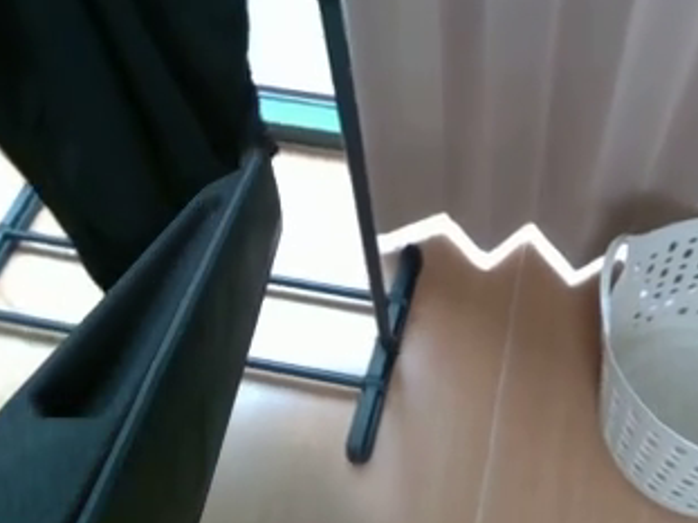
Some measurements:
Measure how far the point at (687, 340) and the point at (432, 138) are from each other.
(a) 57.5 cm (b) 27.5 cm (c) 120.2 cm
a
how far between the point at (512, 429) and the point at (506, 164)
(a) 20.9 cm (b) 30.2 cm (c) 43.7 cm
c
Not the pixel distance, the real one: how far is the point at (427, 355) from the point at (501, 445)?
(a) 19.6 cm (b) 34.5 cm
a
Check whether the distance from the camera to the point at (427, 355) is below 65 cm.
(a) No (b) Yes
a
